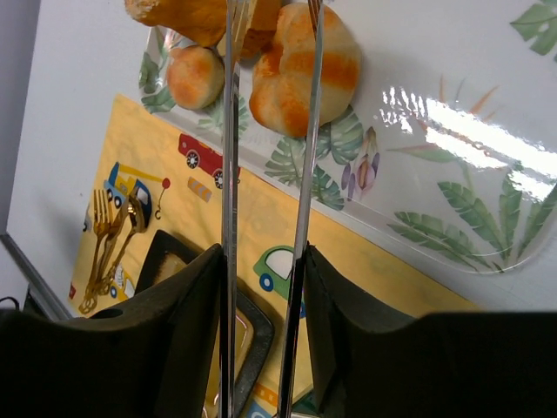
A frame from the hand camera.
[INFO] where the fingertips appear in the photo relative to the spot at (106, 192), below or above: below
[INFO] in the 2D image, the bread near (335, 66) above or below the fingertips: above
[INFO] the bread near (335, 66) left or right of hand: right
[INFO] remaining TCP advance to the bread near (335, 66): 16.2 cm
